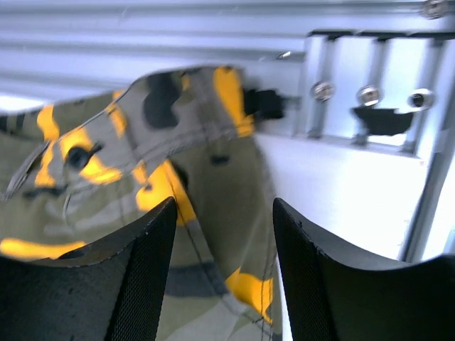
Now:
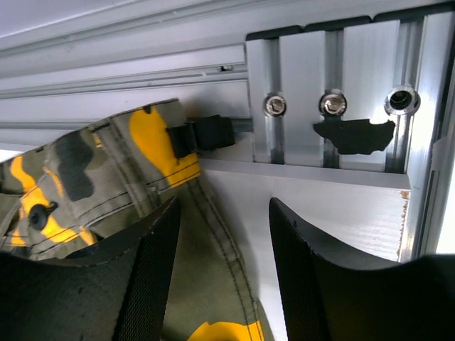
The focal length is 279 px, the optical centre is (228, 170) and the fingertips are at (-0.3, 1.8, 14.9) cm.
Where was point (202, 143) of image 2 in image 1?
[263, 107]
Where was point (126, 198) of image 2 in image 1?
[204, 134]
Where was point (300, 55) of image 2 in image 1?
[350, 55]
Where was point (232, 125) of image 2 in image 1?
[285, 101]
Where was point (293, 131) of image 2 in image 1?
[333, 112]
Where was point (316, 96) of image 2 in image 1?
[356, 87]
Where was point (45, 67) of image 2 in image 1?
[91, 30]
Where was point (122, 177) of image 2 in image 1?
[204, 116]
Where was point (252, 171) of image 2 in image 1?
[293, 140]
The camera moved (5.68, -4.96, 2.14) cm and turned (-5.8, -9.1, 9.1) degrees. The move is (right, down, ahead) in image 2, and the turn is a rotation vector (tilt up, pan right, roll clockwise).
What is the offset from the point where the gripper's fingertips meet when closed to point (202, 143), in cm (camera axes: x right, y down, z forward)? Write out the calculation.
In image 1: (263, 107)
Lens distortion: small
Corrected for the turn = (263, 107) rotated by (5.8, 9.1, -9.1) degrees = (297, 65)
Shift in x = 297 - 202 = 95 px
Pixels from centre = 297 - 228 = 69 px
Depth = (focal length × move right - pixels from centre × move ahead) / shift = (279 × 5.68 - 69 × 2.14) / 95 = (1584.72 - 147.66) / 95 = 1437.06 / 95 = 15.1 cm
Right of the camera = (x - centre x) × depth / focal length = (202 - 228) × 15.1 / 279 = -1.4 cm
Down from the camera = (y - centre y) × depth / focal length = (143 - 170) × 15.1 / 279 = -1.5 cm
Offset = (right, down, depth) - fingertips = (-1.4, -1.5, 15.1) - (-0.3, 1.8, 14.9) = (-1.1, -3.3, 0.2) cm
Between the fingers? no
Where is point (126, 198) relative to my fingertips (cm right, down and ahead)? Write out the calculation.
In image 1: (204, 134)
Lens distortion: small
Corrected for the turn = (204, 134) rotated by (5.8, 9.1, -9.1) degrees = (240, 106)
Shift in x = 240 - 126 = 114 px
Pixels from centre = 240 - 228 = 12 px
Depth = (focal length × move right - pixels from centre × move ahead) / shift = (279 × 5.68 - 12 × 2.14) / 114 = (1584.72 - 25.68) / 114 = 1559.04 / 114 = 13.7 cm
Right of the camera = (x - centre x) × depth / focal length = (126 - 228) × 13.7 / 279 = -5.0 cm
Down from the camera = (y - centre y) × depth / focal length = (198 - 170) × 13.7 / 279 = 1.4 cm
Offset = (right, down, depth) - fingertips = (-5.0, 1.4, 13.7) - (-0.3, 1.8, 14.9) = (-4.7, -0.4, -1.2) cm
Between the fingers? maybe
